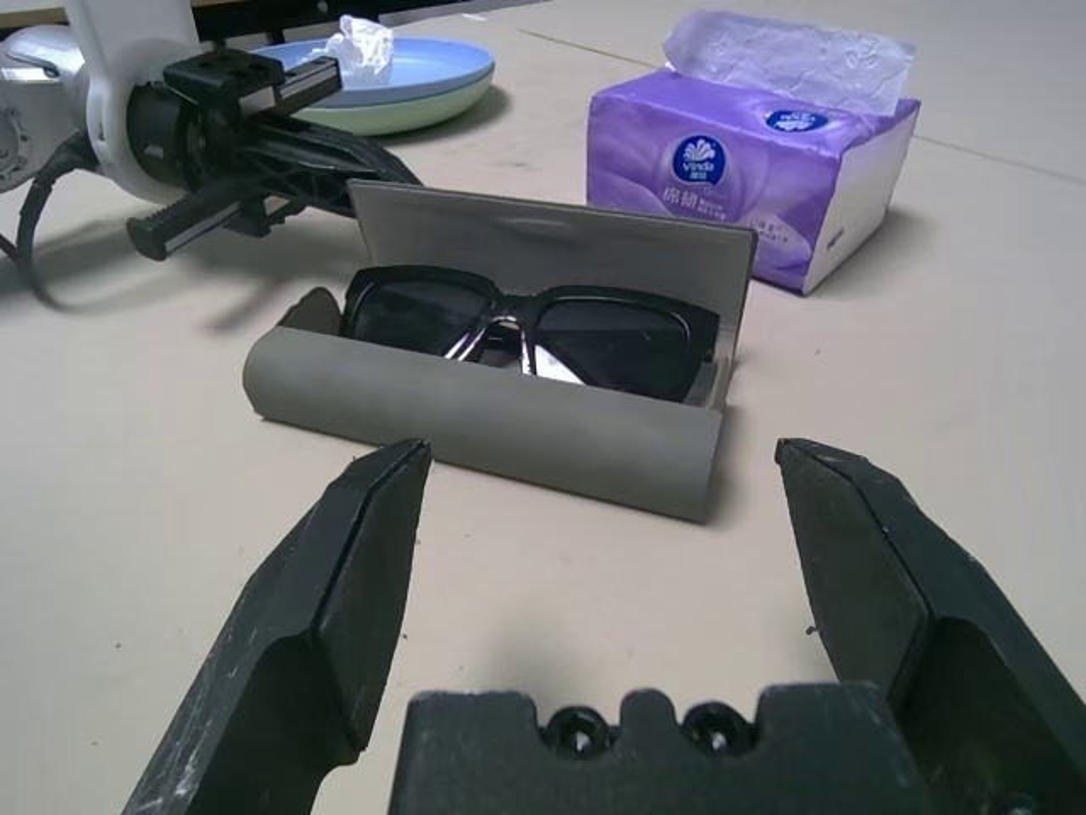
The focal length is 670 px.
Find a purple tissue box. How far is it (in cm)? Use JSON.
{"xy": [793, 170], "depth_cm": 26.4}
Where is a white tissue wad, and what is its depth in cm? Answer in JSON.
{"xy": [854, 72], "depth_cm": 28.3}
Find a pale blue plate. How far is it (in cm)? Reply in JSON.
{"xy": [428, 67], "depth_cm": 54.5}
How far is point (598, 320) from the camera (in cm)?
22.4
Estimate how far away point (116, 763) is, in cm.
14.6
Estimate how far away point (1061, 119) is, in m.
0.48
